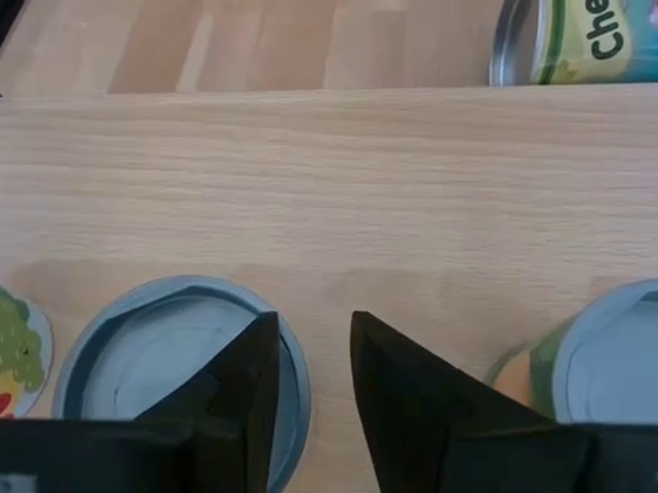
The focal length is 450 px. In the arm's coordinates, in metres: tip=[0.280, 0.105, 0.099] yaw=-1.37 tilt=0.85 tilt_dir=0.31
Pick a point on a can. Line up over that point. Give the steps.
Can: pixel (613, 370)
Where the gripper would land: (320, 379)
Offset right in the picture: about 0.069 m
Offset up in the picture: about -0.011 m, ignoring height (the point only appears above the landing spot because of the viewpoint)
Picture right, in the arm's axes = (cos(yaw), sin(yaw)) = (cos(-1.37), sin(-1.37)) = (0.199, -0.980)
Picture up, in the arm's axes = (-sin(yaw), cos(yaw)) = (0.980, 0.199)
Move = offset right * picture right + offset up * picture up = 0.069 * (0.199, -0.980) + (-0.011) * (0.980, 0.199) = (0.003, -0.070) m
Goal = tip + move = (0.280, 0.105) + (0.003, -0.070) = (0.283, 0.035) m
Distance to move = sqrt(0.003^2 + (-0.070)^2) = 0.070 m
Lined up already (within 0.02 m)? 0.070 >= 0.02, so no
